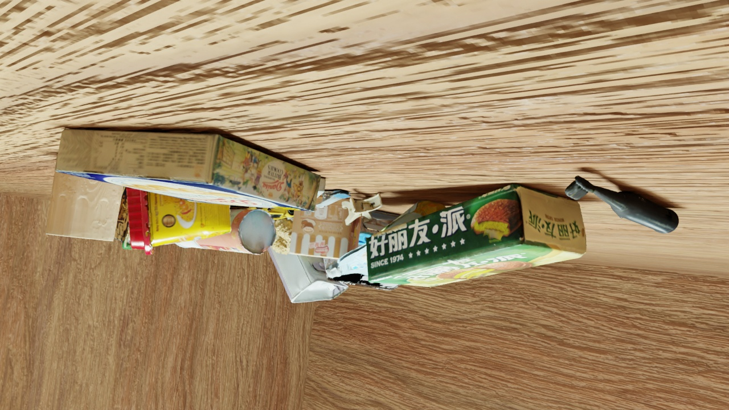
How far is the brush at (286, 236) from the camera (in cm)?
93.9
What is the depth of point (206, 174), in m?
0.499
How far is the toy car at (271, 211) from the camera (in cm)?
92.5
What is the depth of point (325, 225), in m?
0.795
